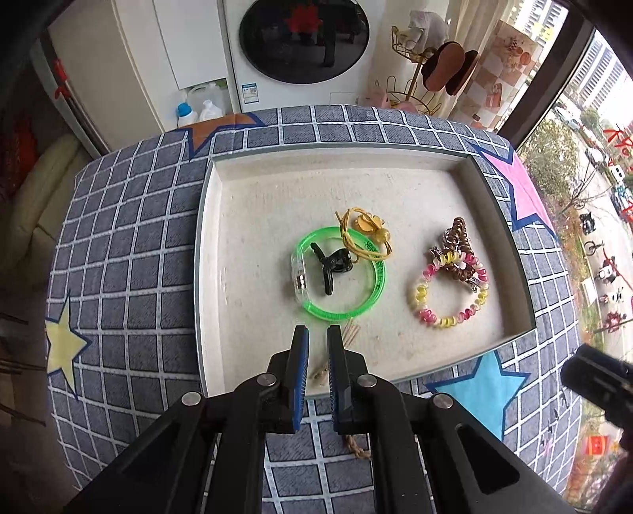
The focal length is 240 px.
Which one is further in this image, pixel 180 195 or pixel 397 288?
pixel 180 195

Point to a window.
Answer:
(586, 198)

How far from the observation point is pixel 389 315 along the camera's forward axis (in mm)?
195

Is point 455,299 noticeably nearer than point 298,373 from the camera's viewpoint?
No

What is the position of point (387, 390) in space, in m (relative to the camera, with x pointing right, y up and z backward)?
(0.023, -0.041, -0.073)

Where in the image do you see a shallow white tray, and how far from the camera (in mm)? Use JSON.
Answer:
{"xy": [253, 222], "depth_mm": 220}

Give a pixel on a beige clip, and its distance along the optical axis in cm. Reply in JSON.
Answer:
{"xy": [350, 335], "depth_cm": 18.9}

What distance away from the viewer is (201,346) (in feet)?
0.49

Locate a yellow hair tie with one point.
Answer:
(366,233)

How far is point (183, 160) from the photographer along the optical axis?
9.76 inches

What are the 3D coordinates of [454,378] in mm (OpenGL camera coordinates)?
(123, -98, -181)

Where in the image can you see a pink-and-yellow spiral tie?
(425, 312)

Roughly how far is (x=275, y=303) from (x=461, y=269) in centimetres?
16.6

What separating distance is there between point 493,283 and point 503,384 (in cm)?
10.9

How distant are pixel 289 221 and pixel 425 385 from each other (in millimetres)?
192

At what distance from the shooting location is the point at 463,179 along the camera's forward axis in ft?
0.82

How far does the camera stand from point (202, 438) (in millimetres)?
55

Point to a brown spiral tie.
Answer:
(459,233)

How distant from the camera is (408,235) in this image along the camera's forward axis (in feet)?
0.73

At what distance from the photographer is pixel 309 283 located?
20.0cm

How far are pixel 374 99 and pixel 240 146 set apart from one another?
93.5 centimetres

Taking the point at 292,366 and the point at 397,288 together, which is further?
the point at 397,288

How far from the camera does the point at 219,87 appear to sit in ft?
2.67
